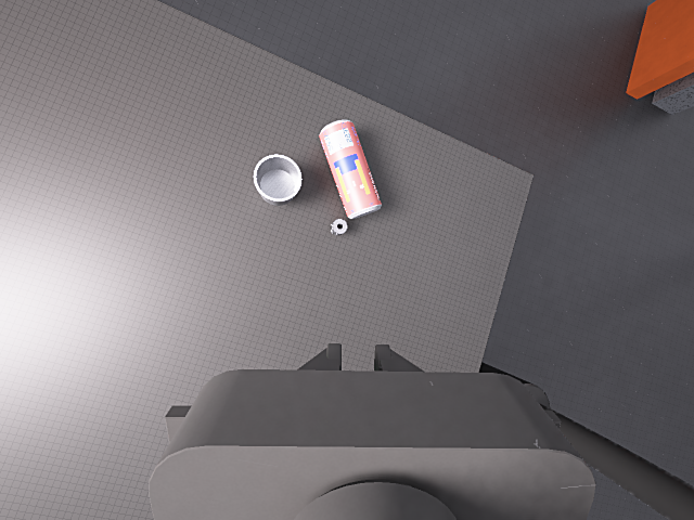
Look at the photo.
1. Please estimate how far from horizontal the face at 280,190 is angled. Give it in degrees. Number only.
0
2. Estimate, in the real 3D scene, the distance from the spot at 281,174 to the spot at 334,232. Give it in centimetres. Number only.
11
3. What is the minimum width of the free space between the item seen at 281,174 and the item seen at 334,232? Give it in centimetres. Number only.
7
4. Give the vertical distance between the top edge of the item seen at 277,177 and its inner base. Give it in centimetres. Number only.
4
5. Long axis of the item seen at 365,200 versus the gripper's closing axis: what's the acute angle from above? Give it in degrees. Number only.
69
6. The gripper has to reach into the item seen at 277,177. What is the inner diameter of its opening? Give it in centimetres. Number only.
6
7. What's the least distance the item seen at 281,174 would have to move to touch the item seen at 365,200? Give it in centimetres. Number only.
5
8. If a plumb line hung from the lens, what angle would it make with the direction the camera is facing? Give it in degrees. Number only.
13
